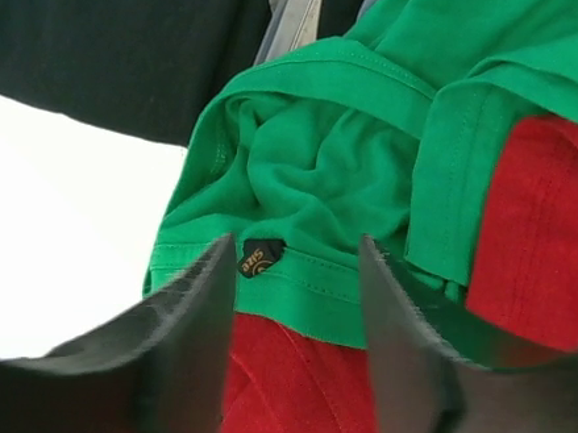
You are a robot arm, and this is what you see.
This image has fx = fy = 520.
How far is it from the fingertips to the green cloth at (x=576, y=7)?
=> about 15.1 centimeters
